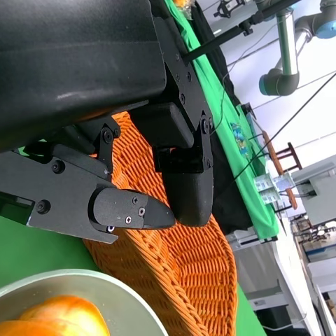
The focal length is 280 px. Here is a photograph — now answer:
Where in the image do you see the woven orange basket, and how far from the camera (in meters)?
(182,266), 0.416 meters

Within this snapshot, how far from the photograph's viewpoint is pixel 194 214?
0.151 meters

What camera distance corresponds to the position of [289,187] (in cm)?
92.2

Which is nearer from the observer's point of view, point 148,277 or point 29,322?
point 29,322

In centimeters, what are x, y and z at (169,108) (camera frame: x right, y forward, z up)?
(0.1, 10.9, 2.4)

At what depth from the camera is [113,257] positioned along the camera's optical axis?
27.0 centimetres

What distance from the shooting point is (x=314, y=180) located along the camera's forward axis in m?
1.392

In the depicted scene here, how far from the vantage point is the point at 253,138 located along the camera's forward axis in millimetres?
1299

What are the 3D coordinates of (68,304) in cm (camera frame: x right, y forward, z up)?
(-5.1, 14.0, -7.0)

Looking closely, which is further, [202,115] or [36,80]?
[202,115]

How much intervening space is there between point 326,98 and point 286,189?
1.170 meters

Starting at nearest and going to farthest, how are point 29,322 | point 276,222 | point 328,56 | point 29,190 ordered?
1. point 29,190
2. point 29,322
3. point 276,222
4. point 328,56

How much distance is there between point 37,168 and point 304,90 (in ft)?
6.724

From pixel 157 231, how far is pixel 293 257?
1.174 metres

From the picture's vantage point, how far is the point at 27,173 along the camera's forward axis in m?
0.089

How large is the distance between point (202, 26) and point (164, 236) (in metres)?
0.963

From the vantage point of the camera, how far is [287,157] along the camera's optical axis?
1157 mm

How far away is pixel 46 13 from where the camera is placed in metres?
0.062
